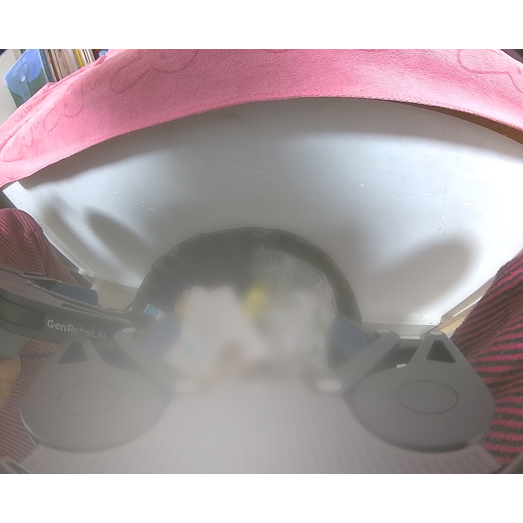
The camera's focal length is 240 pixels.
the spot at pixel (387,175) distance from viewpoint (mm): 227
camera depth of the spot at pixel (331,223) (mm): 310
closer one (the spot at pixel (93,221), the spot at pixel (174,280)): spot at pixel (174,280)
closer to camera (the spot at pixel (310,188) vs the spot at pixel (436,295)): spot at pixel (310,188)
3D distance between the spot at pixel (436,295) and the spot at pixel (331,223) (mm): 311
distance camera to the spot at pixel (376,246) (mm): 324
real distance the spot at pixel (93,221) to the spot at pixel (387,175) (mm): 529
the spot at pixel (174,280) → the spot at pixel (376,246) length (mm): 296
